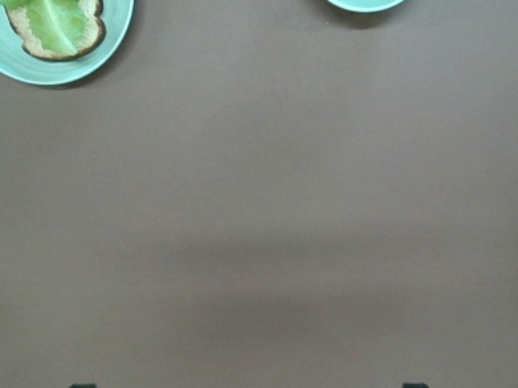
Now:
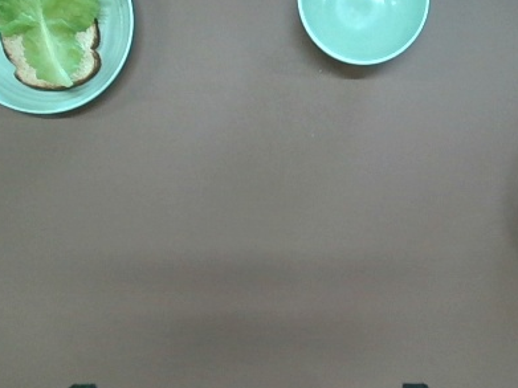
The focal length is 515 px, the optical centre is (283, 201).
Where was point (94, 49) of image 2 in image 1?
[98, 16]
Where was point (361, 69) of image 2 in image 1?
[369, 17]
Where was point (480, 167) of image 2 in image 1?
[500, 114]
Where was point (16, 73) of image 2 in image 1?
[24, 45]
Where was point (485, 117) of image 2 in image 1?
[504, 60]
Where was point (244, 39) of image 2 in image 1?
out of view
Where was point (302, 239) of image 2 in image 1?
[317, 197]
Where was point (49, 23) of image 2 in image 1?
out of view
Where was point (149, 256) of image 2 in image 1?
[165, 221]
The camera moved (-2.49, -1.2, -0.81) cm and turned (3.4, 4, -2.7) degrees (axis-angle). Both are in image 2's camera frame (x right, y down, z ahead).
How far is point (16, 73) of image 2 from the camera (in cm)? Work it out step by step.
In image 1: (24, 45)
Lens distortion: small
Without the rotation = (24, 45) rotated by (-3.4, -4, 2.7) degrees = (-11, 60)
Shift in x = -11 - 16 = -27 px
Pixels from centre = -11 - 283 = -294 px
Depth = (focal length * move right - pixels from centre * move ahead) / shift = (515 * (-2.49) - (-294) * (-0.81)) / (-27) = (-1282.35 - 238.14) / (-27) = -1520.49 / (-27) = 56.3 cm
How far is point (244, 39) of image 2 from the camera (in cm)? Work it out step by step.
In image 1: out of view, so can't triangulate
Estimated depth ~ 57.1 cm
